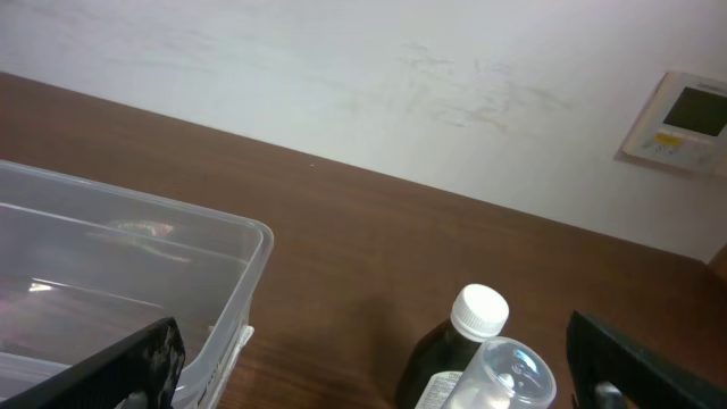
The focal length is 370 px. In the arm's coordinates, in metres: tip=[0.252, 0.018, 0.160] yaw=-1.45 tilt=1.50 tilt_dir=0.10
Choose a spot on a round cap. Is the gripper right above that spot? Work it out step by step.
Round cap: pixel (481, 310)
Going straight down, the gripper lands: below the picture
Error right in the picture: about 0.087 m
Error up in the picture: about 0.091 m
Picture right, in the arm's axes = (cos(yaw), sin(yaw)) = (cos(-1.45), sin(-1.45)) = (0.121, -0.993)
Picture up, in the arm's axes = (-sin(yaw), cos(yaw)) = (0.993, 0.121)
Move = error right * picture right + error up * picture up = 0.087 * (0.121, -0.993) + 0.091 * (0.993, 0.121) = (0.101, -0.075) m
Target = tip + move = (0.252, 0.018) + (0.101, -0.075) = (0.353, -0.057) m
Length of the move = sqrt(0.101^2 + (-0.075)^2) = 0.126 m
Lined up (within 0.02 m)? 0.126 >= 0.02, so no
